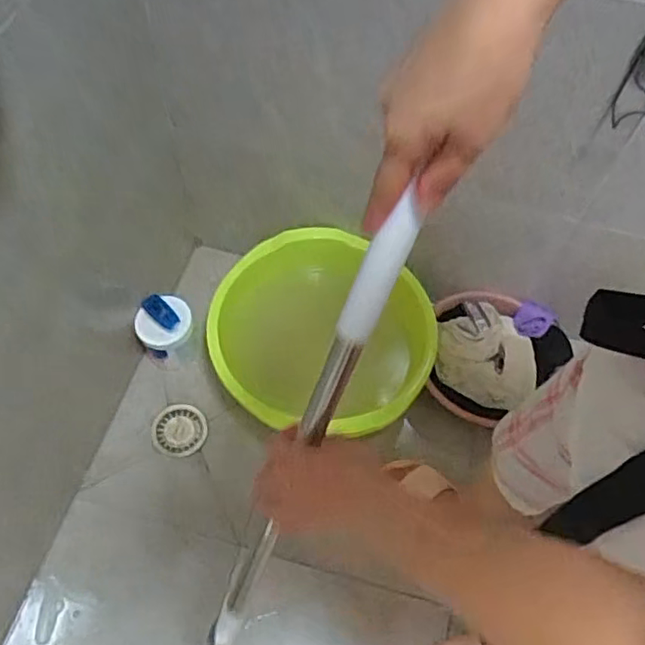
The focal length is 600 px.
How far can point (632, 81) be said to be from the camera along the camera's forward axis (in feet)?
2.750

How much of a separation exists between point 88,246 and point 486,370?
80.5cm

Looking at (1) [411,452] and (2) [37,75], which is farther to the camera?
(1) [411,452]

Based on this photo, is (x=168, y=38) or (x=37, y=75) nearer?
(x=37, y=75)

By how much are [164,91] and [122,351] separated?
523 mm

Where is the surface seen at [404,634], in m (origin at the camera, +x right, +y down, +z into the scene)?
(0.146, 0.555, 1.063)

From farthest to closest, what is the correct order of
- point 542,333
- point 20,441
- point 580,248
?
point 542,333 > point 580,248 > point 20,441

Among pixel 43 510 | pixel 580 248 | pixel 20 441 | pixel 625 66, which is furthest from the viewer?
pixel 580 248

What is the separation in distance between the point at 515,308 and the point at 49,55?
1.017m

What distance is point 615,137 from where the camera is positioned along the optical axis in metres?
0.903

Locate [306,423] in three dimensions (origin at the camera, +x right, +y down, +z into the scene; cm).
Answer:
(-1.3, 7.8, 46.1)

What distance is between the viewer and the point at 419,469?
1186mm

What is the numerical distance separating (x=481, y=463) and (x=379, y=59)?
0.793 meters

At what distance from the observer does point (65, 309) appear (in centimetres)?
102.2

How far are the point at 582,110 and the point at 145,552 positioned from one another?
1058 millimetres

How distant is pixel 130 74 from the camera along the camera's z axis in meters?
0.959

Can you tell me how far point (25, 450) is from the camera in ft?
3.156

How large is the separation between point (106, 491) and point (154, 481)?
8.8cm

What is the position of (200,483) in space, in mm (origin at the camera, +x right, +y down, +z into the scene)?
(-243, 319, 1183)

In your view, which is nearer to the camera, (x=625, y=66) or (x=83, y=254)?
(x=625, y=66)

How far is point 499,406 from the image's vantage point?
3.992ft

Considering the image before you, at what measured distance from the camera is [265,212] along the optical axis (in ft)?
4.150

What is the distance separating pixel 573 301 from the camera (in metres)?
1.247
